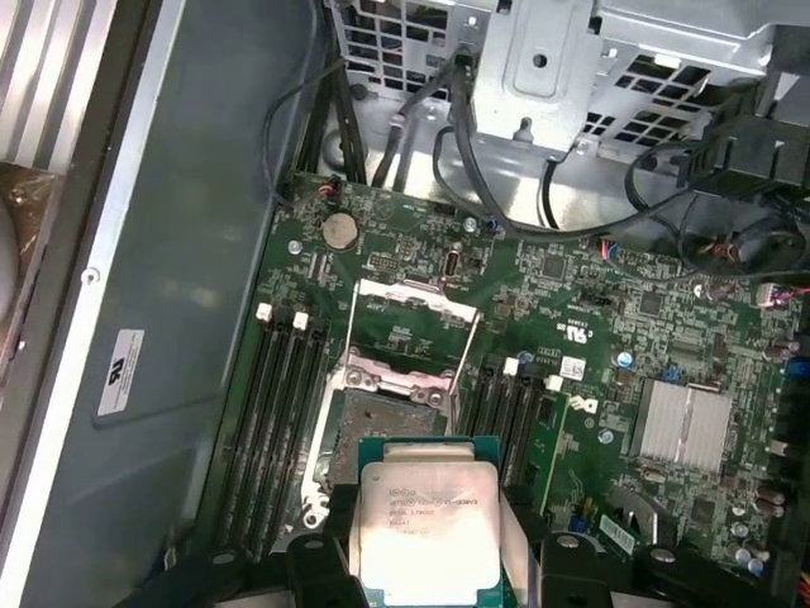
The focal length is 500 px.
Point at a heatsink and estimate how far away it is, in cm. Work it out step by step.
Pixel: (681, 424)
Edges: (639, 415), (725, 433)
Apparent size = √((725 − 639)² + (433 − 415)²) = 88 px
Actual size ≈ 4.7 cm
Distance = focal length × actual size / apparent size = 500 × 4.7 / 88 = 26.7 cm
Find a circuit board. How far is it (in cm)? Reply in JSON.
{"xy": [600, 335], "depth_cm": 28.2}
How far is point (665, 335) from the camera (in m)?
0.282
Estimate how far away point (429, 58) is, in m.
0.258
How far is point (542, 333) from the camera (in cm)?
28.3
